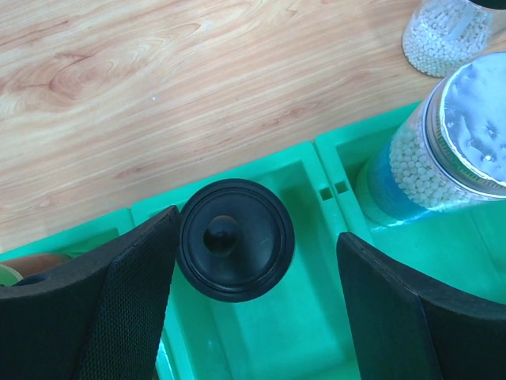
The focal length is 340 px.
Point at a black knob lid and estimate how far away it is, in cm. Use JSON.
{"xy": [237, 233], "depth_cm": 15.8}
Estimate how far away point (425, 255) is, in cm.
26.8
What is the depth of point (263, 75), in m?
0.303
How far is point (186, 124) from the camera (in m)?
0.300
